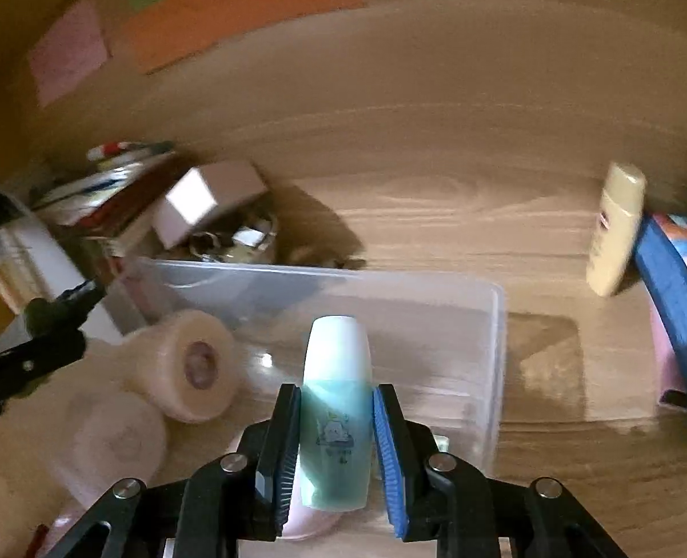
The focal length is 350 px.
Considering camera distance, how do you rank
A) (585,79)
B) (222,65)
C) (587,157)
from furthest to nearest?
(222,65)
(587,157)
(585,79)

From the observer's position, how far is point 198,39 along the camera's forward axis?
221 millimetres

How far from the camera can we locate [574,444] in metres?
0.150

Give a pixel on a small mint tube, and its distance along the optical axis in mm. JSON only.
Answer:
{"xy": [336, 410], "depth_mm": 107}

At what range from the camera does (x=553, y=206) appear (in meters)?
0.244

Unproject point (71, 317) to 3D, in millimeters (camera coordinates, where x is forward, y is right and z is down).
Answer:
(143, -141, 16)

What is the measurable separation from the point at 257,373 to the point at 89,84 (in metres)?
0.342

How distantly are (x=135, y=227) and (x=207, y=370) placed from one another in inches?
5.74

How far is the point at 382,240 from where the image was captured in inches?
12.17

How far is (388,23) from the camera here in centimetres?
19.4

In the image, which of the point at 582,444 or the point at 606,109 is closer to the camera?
the point at 582,444

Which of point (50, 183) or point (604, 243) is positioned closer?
point (604, 243)

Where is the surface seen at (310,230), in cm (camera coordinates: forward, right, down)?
(31.9, -3.0, -4.4)

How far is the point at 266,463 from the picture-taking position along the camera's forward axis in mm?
72

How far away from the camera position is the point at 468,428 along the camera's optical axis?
17.4cm

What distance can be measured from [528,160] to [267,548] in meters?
0.302

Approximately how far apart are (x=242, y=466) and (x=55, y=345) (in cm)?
13.8

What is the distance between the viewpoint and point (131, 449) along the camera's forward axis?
15.0 centimetres
